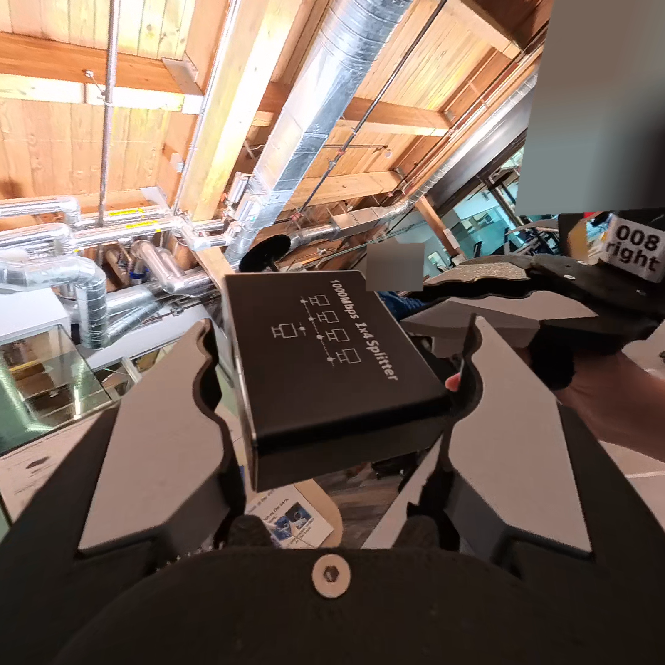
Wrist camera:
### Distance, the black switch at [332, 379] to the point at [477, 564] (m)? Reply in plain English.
The black switch at [332, 379] and the point at [477, 564] sit about 0.059 metres from each other.

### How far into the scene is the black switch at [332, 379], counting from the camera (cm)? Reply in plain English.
The black switch at [332, 379] has a depth from the camera of 10.1 centimetres.

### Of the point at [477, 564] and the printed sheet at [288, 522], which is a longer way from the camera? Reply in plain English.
In this photo, of the point at [477, 564] and the printed sheet at [288, 522], the more distant one is the printed sheet at [288, 522].

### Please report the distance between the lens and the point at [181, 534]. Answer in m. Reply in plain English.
The point at [181, 534] has a depth from the camera of 0.063 metres.

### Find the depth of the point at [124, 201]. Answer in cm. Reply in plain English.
In this image, the depth of the point at [124, 201] is roughly 320.7 centimetres.

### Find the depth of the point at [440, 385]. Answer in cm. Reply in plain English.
Measured from the camera, the point at [440, 385] is 10.6 centimetres away.

